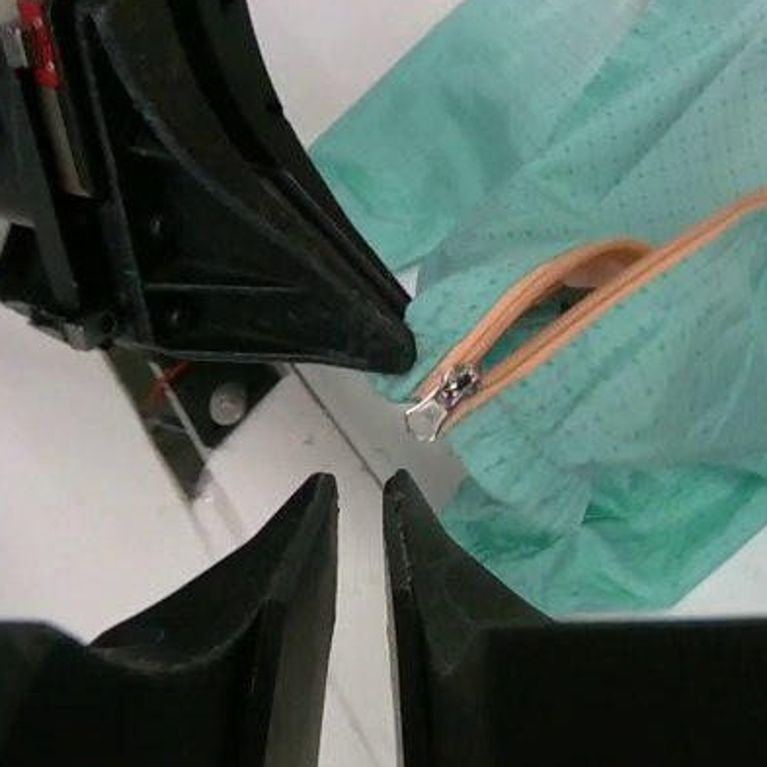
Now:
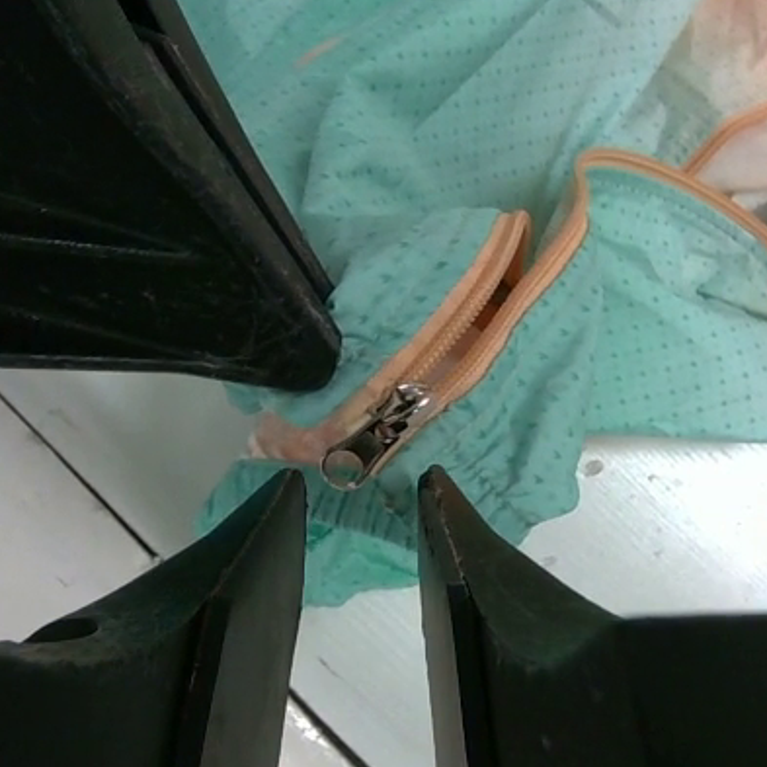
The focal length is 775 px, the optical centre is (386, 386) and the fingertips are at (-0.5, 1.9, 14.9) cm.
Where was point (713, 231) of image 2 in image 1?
out of view
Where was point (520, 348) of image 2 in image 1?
[591, 343]
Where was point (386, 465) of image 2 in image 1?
[453, 426]
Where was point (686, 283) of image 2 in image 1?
out of view
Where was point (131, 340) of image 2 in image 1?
[292, 344]
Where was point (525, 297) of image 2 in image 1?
[592, 303]
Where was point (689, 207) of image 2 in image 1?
out of view
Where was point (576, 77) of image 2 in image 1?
out of view
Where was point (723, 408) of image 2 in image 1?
out of view
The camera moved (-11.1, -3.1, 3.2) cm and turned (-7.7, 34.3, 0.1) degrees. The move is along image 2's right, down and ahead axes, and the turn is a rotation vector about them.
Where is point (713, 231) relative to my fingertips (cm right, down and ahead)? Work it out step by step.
Same point in image 1: out of view, so can't triangulate
Estimated depth ≈ 33.2 cm
Right of the camera = (x − centre x) × depth / focal length = (713 − 386) × 33.2 / 775 = 14.0 cm
Down from the camera = (y − centre y) × depth / focal length = (231 − 386) × 33.2 / 775 = -6.6 cm
From the fingertips = (right, down, depth) − fingertips = (14.0, -6.6, 33.2) − (-0.5, 1.9, 14.9) = (14.5, -8.5, 18.3) cm
Between the fingers? no
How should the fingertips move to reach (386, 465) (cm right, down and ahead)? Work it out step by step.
Same point in image 1: (453, 426)
Lens distortion: small
Corrected for the turn = (453, 426) rotated by (7.7, -34.3, -0.1) degrees = (-51, 317)
Disparity in x = -51 − 386 = -437 px
Pixels from centre = -51 − 386 = -437 px
Depth = (focal length × move right − pixels from centre × move ahead) / disparity = (775 × (-11.1) − (-437) × 3.2) / (-437) = (-8602.5 − (-1398.4)) / (-437) = -7204.1 / (-437) = 16.5 cm
Right of the camera = (x − centre x) × depth / focal length = (386 − 386) × 16.5 / 775 = 0.0 cm
Down from the camera = (y − centre y) × depth / focal length = (465 − 386) × 16.5 / 775 = 1.7 cm
From the fingertips = (right, down, depth) − fingertips = (0.0, 1.7, 16.5) − (-0.5, 1.9, 14.9) = (0.5, -0.2, 1.6) cm
Between the fingers? maybe
